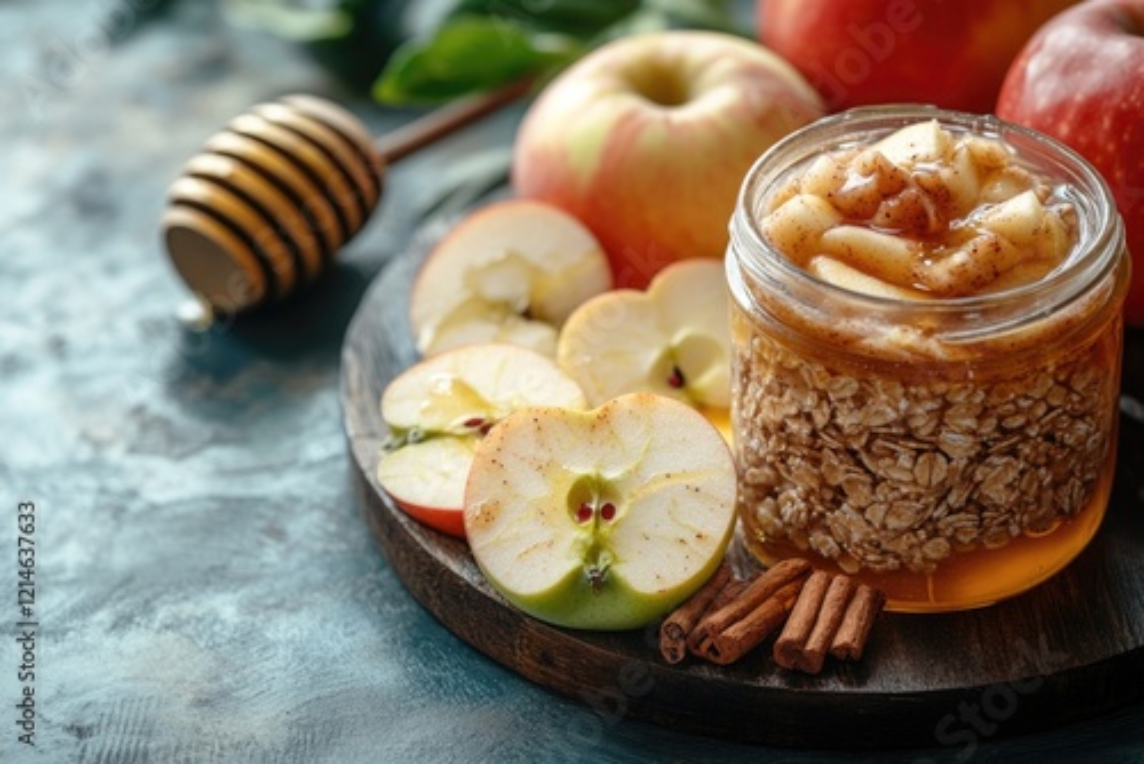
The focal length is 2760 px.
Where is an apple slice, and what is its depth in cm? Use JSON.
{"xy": [600, 511], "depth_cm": 67.2}
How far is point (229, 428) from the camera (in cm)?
77.5
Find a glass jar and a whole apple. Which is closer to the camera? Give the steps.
Glass jar: pixel (927, 401), depth ≈ 64.0 cm
Whole apple: pixel (657, 142), depth ≈ 75.9 cm
Comparison: 64.0 < 75.9
Closer: glass jar
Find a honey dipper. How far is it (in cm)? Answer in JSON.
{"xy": [289, 193], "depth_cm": 80.6}
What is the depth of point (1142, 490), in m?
0.709
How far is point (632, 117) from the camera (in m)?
0.764
